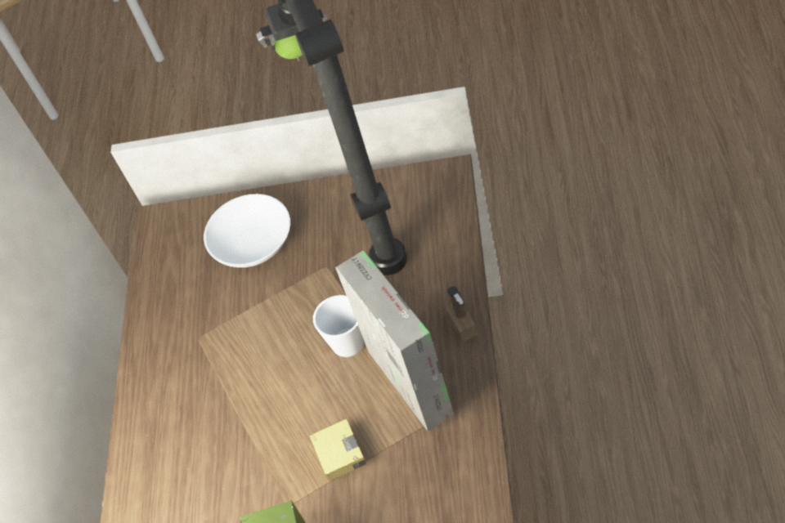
To fit around the bowl @ 247,230, the fingers should spread 0.6 ft.
The depth of the box @ 338,449 is 6.4 ft.
Width-wise, the box @ 338,449 comes in at 0.2 ft.
